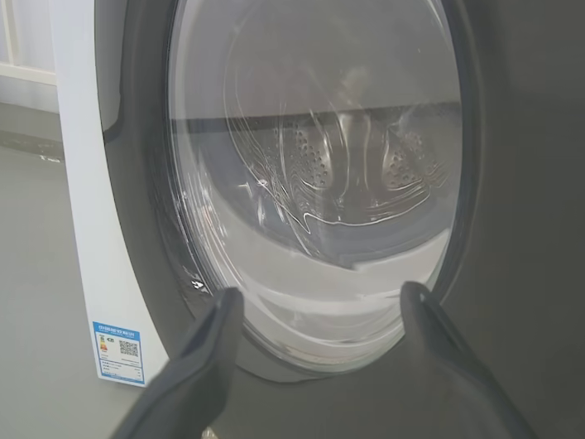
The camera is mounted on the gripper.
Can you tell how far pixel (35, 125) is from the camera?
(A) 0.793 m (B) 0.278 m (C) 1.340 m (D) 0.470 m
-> (C) 1.340 m
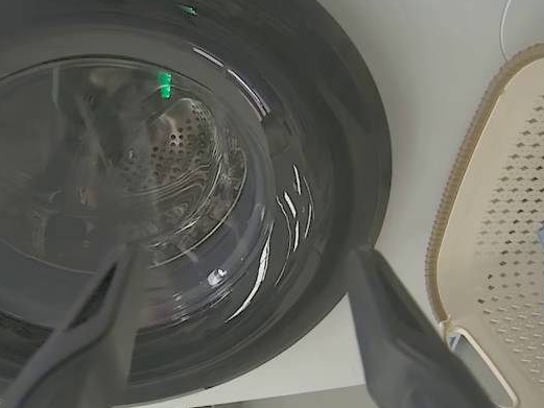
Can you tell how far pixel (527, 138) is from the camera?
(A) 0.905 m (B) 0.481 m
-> (B) 0.481 m
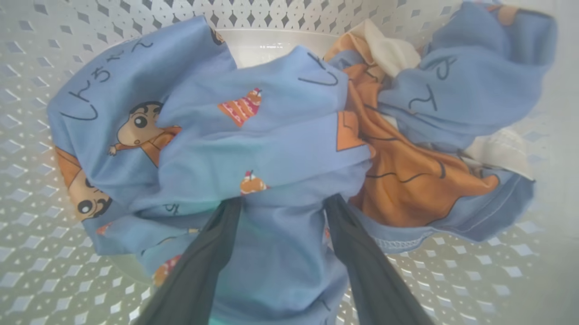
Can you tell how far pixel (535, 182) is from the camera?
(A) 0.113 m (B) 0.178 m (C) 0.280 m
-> (A) 0.113 m
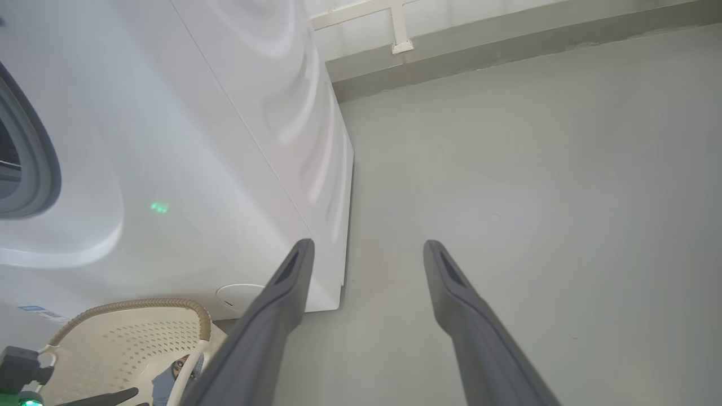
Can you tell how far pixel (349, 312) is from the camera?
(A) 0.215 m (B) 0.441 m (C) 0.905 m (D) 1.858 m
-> (B) 0.441 m
